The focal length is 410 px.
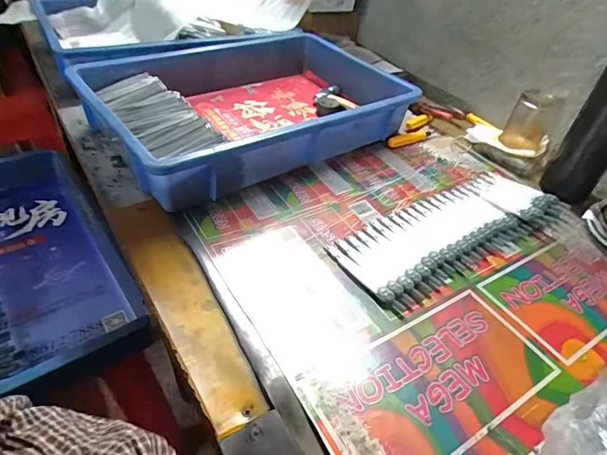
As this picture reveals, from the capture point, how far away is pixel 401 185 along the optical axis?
1.861 ft

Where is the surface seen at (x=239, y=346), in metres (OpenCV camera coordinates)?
(-0.055, 0.104, 0.358)

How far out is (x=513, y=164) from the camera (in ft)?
2.04

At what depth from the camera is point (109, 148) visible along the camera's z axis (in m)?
0.56

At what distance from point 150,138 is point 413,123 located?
0.42 meters

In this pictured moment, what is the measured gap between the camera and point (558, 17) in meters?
0.58

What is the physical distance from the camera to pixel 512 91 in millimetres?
668

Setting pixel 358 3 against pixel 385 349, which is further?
pixel 358 3

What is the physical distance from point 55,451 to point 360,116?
47.9 centimetres

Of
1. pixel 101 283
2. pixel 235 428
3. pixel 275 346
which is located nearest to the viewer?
pixel 235 428

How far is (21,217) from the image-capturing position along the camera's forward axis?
26.48 inches

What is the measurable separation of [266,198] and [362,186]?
5.29 inches

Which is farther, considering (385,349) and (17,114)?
(17,114)

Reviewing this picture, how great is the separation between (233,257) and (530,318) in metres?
0.31

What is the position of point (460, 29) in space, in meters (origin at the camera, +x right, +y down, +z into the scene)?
(0.277, -0.349, 0.725)

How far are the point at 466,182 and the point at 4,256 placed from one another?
26.82 inches

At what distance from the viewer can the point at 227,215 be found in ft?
1.59

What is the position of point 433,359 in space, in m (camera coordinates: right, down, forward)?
(0.118, 0.119, 0.372)

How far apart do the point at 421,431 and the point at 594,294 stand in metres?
0.28

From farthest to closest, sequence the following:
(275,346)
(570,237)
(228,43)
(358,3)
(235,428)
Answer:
(358,3), (228,43), (570,237), (275,346), (235,428)

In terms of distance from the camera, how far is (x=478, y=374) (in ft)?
1.20

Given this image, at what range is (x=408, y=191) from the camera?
0.56 metres

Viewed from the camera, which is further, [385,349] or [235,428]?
[385,349]
